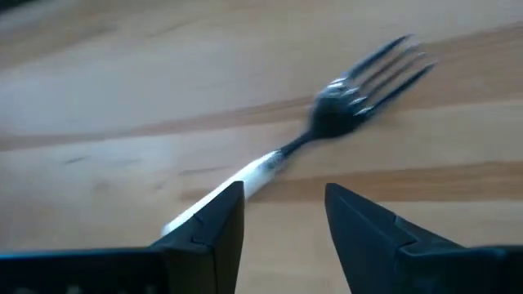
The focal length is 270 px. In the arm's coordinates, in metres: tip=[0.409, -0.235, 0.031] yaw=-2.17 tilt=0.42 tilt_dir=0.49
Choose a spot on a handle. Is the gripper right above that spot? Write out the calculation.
Handle: pixel (261, 167)
Where the gripper would land: (310, 173)
Error right in the image ≈ -0.025 m
Error up in the image ≈ 0.002 m
Image right, in the arm's axes = (cos(yaw), sin(yaw)) = (cos(-2.17), sin(-2.17)) = (-0.564, -0.826)
Image up, in the arm's axes = (-sin(yaw), cos(yaw)) = (0.826, -0.564)
Move = error right × image right + error up × image up = -0.025 × (-0.564, -0.826) + 0.002 × (0.826, -0.564) = (0.016, 0.020) m
New position = tip + move = (0.409, -0.235) + (0.016, 0.020) = (0.425, -0.215) m
Length of the move = √(0.016² + 0.020²) = 0.026 m
Lined up (within 0.02 m)? 0.026 ≥ 0.02, so no
